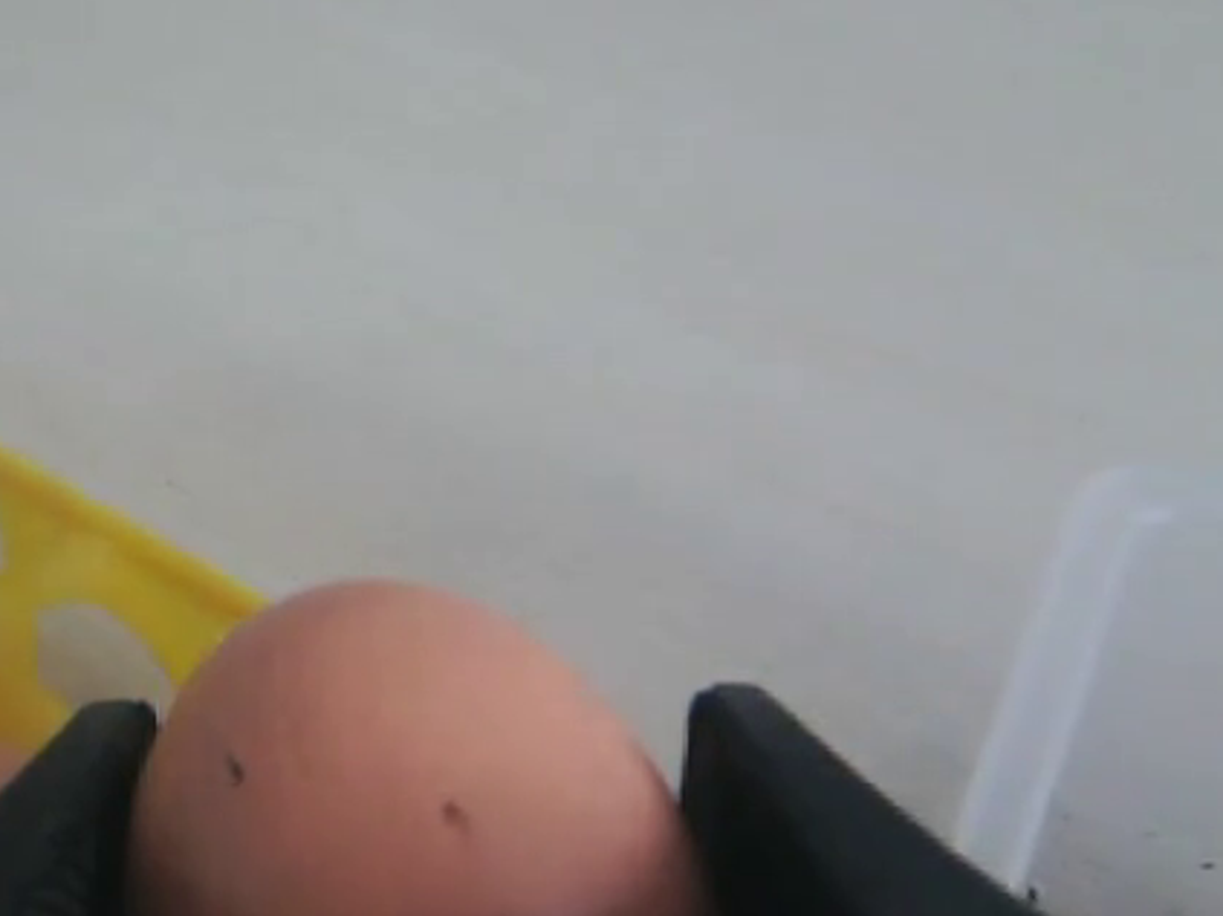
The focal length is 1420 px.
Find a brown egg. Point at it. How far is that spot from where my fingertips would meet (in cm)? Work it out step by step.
Where the fingertips would meet: at (421, 802), depth: about 12.0 cm
Brown egg: at (417, 900), depth: about 8.8 cm
Forward = object depth - fingertip depth = 8.8 - 12.0 = -3.2 cm
Right of the fingertips: about -0.1 cm
Down from the fingertips: about -0.3 cm
Distance = sqrt(forward^2 + right^2 + down^2) = sqrt((-3.2)^2 + (-0.1)^2 + (-0.3)^2) = 3.2 cm
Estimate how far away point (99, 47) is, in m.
0.287
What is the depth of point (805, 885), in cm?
8.9
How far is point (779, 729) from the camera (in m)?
0.105
